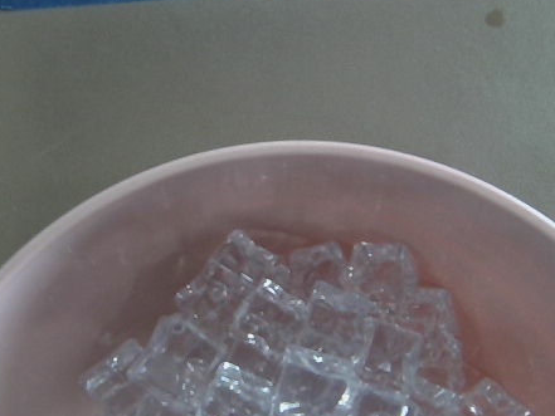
<question>Point (23, 35) is how far from the camera? No need to be exact. Spell it out.</question>
<answer>Twenty-five centimetres.</answer>
<question>point (404, 125) further from lens than point (437, 410)
Write 1 for yes and 0 for no.</question>
<answer>1</answer>
<question>Which is closer to the camera if you compare point (522, 97) and point (188, 323)?</question>
<answer>Point (188, 323).</answer>
<question>What's the range from the camera to point (432, 60)? No need to be exact. Spell it out.</question>
<answer>Twenty-five centimetres.</answer>
<question>Distance from point (23, 35) to point (404, 125)? No need to be exact. Spell it out.</question>
<answer>Seventeen centimetres.</answer>
<question>Point (271, 5) closer than 63 centimetres to the lens? Write 1 for yes and 0 for no.</question>
<answer>1</answer>
